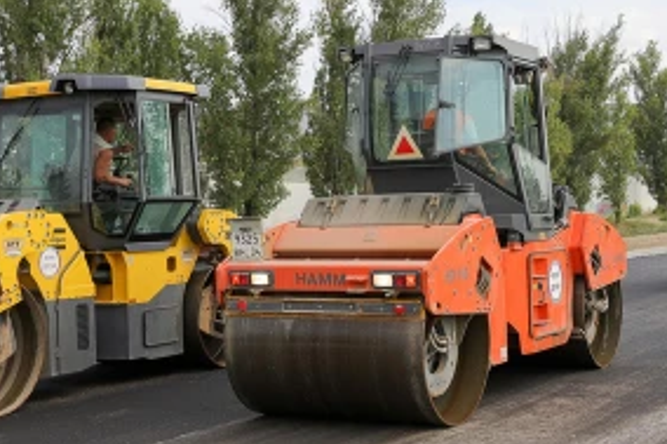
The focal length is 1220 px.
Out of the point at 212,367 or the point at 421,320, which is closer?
the point at 421,320

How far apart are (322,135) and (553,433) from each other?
1523 centimetres

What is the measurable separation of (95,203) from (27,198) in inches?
19.9

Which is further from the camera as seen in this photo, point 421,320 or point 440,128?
point 440,128

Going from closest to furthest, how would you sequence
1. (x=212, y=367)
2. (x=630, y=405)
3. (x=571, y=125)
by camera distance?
1. (x=630, y=405)
2. (x=212, y=367)
3. (x=571, y=125)

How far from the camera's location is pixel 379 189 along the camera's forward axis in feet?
29.4

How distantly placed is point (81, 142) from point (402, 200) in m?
2.89

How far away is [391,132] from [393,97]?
0.26 meters

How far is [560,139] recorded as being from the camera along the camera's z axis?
102ft

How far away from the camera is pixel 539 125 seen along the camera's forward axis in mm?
9313

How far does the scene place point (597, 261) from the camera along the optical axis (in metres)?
9.86

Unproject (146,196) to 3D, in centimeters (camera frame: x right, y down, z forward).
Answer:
(-148, -21, 980)

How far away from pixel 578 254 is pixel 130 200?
11.7 ft

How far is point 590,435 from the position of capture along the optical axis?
742 centimetres

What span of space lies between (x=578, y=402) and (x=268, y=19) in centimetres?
1421

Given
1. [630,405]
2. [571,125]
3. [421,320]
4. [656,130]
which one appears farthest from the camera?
[656,130]

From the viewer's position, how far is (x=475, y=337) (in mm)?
7946

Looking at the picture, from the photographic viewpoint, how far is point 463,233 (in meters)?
7.58

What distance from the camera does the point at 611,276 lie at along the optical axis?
10150 millimetres

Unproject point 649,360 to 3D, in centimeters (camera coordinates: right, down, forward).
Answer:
(278, 122, 1069)

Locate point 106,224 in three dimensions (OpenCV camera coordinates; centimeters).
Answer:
(-176, 1, 963)

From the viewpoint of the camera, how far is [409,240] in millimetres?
7709

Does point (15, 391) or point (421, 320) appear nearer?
point (421, 320)
